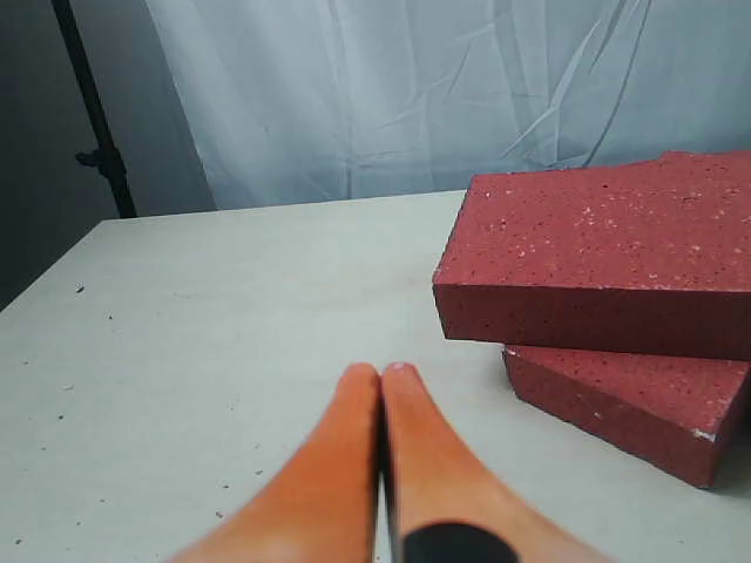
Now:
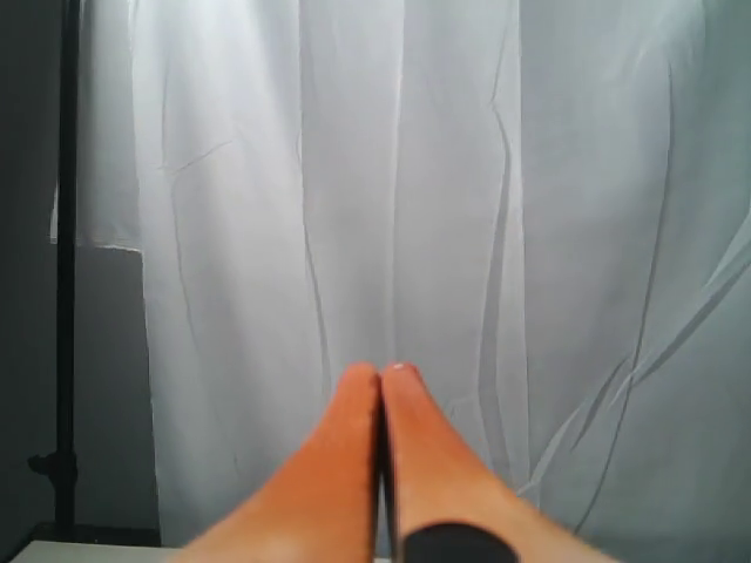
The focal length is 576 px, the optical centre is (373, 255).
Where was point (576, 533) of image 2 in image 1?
[594, 151]
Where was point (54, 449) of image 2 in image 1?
[96, 147]
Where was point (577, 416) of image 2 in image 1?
[597, 31]
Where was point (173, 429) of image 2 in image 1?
[200, 108]
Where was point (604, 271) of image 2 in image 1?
out of view
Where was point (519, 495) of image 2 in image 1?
[538, 123]
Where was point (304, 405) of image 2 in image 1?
[320, 63]
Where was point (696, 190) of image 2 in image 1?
out of view
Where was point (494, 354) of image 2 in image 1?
out of view
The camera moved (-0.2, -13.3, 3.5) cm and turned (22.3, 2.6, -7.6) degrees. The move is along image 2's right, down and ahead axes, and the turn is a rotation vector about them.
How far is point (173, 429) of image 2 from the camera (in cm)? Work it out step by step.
In image 1: (200, 108)
Lens distortion: small
Without the rotation = (200, 108) rotated by (-22.3, -2.6, 7.6) degrees = (182, 312)
Parallax in y = 312 - 429 = -117 px
Pixels from centre = 312 - 255 = 57 px
Depth = (focal length × move down - pixels from centre × move ahead) / parallax = (576 × (-13.3) - 57 × 3.5) / (-117) = (-7660.8 - 199.5) / (-117) = -7860.3 / (-117) = 67.2 cm
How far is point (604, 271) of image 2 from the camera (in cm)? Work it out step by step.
In image 1: out of view, so can't triangulate
Depth ≈ 63.2 cm
